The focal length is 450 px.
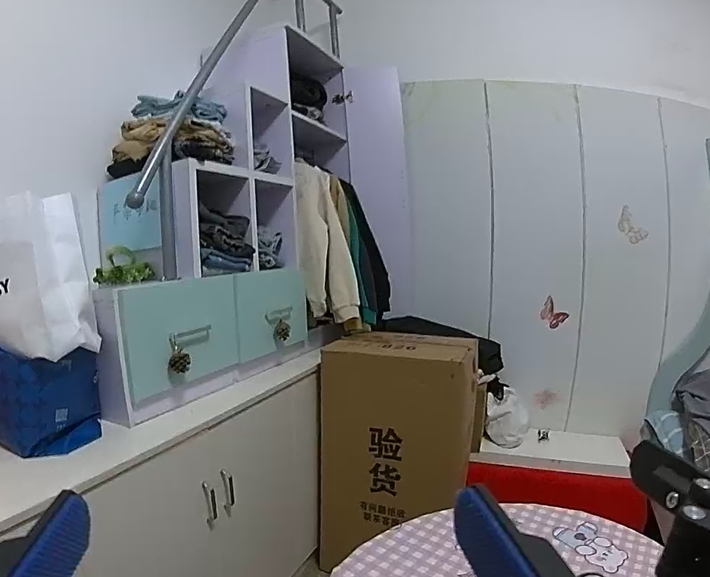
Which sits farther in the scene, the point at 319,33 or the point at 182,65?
the point at 319,33

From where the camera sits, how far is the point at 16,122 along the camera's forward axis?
867 mm

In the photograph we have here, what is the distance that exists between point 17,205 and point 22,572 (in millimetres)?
852

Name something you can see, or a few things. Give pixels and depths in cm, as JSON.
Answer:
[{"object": "tall cardboard box", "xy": [394, 440], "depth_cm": 126.8}, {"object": "blue pack", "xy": [37, 401], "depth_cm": 64.6}]

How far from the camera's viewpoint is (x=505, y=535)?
3.37 inches

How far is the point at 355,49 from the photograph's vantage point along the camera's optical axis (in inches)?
76.40

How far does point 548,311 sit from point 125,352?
5.206ft

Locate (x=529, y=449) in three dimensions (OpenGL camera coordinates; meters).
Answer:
(0.704, -0.587, -1.575)

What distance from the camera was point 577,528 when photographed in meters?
0.58

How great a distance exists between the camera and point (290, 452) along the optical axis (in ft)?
4.01

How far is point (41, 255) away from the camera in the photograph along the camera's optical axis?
67.5 centimetres

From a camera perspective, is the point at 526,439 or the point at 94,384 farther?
the point at 526,439

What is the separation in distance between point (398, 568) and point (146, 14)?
5.743 ft

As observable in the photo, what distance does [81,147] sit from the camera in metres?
1.07

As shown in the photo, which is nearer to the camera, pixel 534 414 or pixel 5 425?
pixel 5 425

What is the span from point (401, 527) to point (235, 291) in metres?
0.74

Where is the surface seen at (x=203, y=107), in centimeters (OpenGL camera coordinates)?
(-39.6, 52.4, -113.9)

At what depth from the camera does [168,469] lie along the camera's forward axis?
0.77 metres
